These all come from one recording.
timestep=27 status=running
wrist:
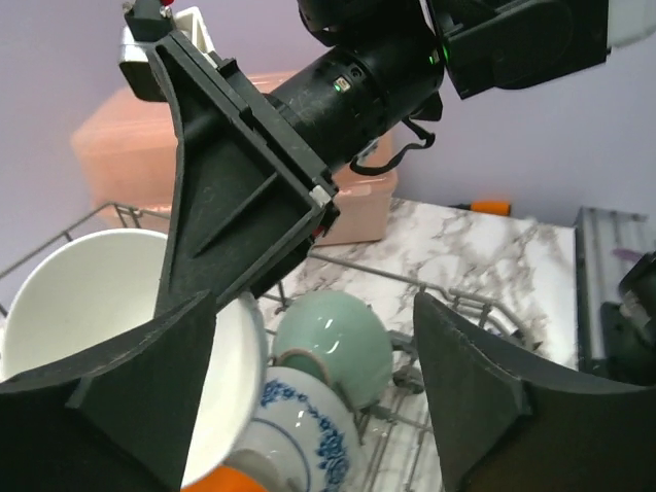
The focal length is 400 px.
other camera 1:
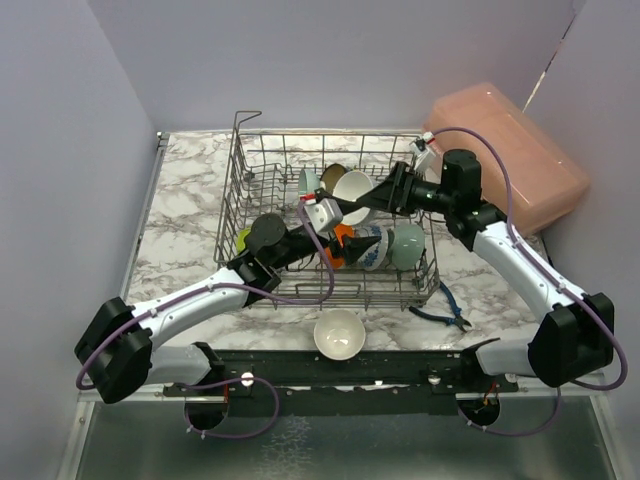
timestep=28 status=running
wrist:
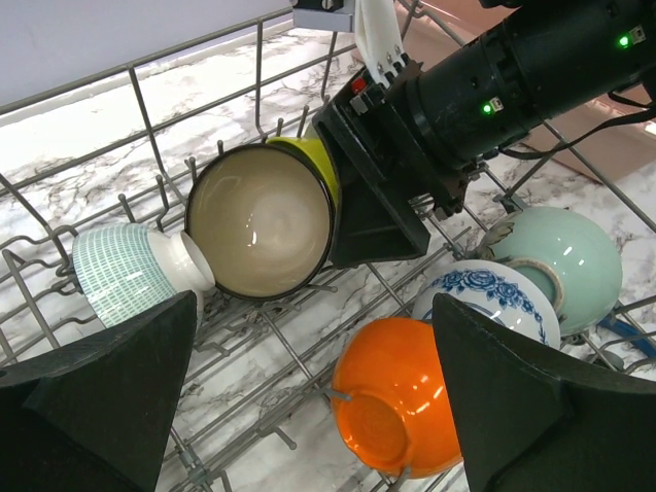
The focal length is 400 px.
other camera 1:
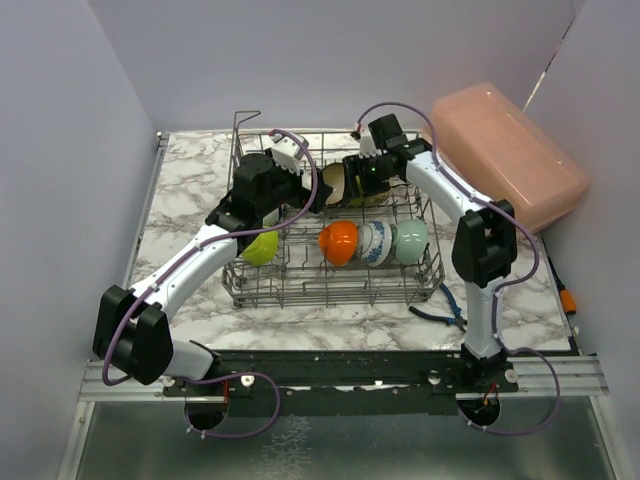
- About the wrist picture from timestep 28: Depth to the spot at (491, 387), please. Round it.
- 9 cm.
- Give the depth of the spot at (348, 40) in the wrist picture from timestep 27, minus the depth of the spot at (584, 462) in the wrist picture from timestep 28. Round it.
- 15 cm.
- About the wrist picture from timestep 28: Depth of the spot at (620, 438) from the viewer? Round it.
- 5 cm.
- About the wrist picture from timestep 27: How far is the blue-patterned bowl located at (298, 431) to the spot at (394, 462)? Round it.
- 15 cm.
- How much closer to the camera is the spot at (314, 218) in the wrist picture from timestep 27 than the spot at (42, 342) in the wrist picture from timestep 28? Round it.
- 19 cm.
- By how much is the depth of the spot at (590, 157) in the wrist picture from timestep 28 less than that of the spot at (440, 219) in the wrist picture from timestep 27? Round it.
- 16 cm.
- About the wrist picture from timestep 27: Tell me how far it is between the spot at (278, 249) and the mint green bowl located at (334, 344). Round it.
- 19 cm.
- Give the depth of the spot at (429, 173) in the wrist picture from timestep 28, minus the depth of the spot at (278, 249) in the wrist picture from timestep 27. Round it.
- 6 cm.
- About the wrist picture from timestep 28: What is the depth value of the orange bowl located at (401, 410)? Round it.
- 25 cm.
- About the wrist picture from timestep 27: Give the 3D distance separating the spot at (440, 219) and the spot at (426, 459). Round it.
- 39 cm.
